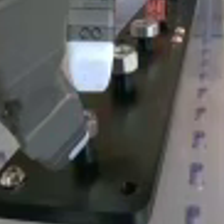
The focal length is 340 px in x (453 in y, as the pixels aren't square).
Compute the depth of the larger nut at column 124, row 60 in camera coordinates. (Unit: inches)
8.0 in
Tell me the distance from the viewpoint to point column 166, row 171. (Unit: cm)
15.4 cm
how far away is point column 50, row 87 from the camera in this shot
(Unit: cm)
9.2 cm
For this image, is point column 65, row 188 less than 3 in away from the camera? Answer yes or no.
no
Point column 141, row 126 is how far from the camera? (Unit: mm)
172 mm
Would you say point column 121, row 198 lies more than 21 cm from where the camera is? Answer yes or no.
no
